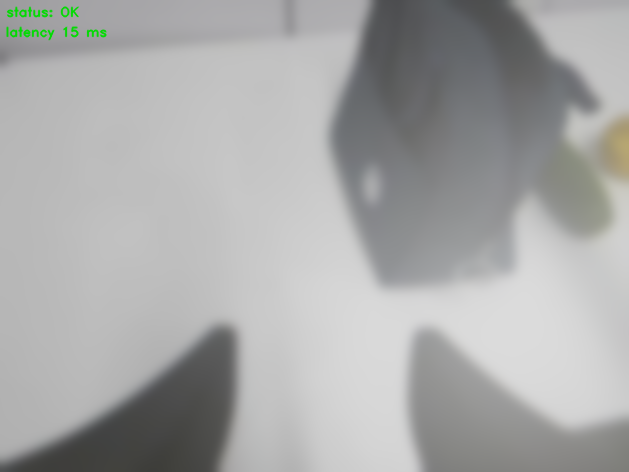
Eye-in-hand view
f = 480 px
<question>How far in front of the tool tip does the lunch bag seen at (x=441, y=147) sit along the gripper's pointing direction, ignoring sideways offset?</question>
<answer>8.0 in</answer>
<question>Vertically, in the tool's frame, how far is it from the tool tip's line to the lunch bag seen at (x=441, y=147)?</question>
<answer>0.3 in up</answer>
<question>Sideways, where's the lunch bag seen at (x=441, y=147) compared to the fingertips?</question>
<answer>3.0 in right</answer>
